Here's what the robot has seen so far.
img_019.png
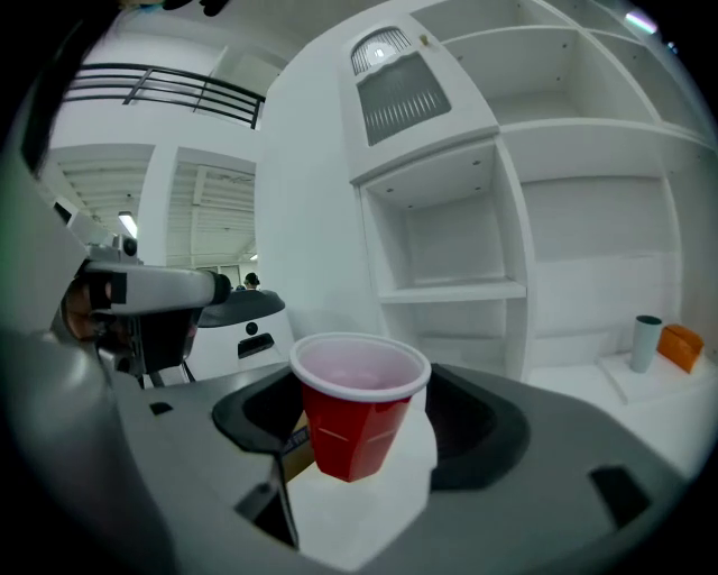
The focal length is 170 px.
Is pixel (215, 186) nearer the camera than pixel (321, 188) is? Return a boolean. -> false
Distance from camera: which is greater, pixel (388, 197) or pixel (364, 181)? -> pixel (388, 197)
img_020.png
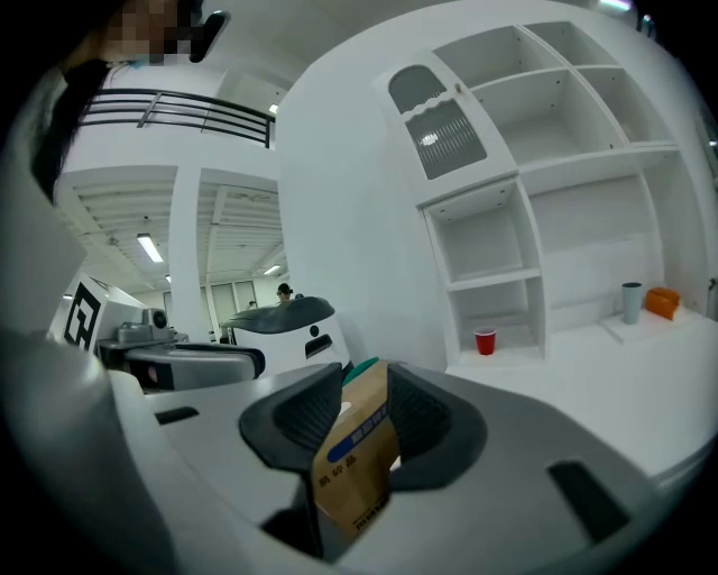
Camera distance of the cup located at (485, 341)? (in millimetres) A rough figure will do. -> approx. 438 mm
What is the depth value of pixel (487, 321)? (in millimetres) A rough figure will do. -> approx. 573 mm
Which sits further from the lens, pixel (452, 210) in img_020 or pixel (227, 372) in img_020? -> pixel (452, 210) in img_020
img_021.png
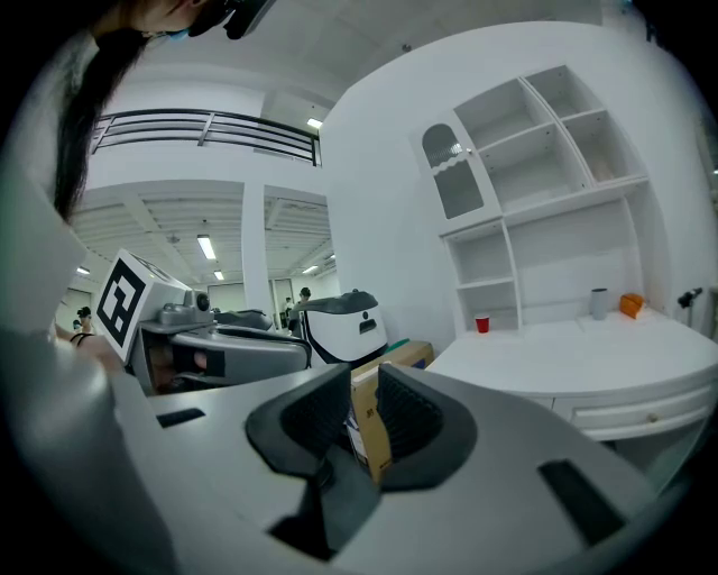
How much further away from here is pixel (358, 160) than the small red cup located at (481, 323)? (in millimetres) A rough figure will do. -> approx. 815 mm
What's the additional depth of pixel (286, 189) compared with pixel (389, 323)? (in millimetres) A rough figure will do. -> approx. 357 mm
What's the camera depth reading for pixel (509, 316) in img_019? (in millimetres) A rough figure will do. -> approx. 318 mm
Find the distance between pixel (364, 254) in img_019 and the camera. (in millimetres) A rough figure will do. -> approx. 347 mm
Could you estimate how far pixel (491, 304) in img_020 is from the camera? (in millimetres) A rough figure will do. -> approx. 561 mm
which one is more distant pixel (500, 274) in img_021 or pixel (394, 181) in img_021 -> pixel (394, 181) in img_021
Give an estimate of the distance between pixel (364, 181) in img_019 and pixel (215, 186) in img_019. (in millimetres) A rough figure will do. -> approx. 2728 mm
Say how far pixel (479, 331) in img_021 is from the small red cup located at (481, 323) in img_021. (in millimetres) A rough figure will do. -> approx. 42 mm
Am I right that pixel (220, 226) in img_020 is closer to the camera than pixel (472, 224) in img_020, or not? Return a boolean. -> false
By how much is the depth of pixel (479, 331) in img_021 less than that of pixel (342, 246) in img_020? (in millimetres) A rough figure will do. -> 337 mm
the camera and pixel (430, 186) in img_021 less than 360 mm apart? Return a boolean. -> false
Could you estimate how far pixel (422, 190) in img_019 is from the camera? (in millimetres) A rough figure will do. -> approx. 356 mm
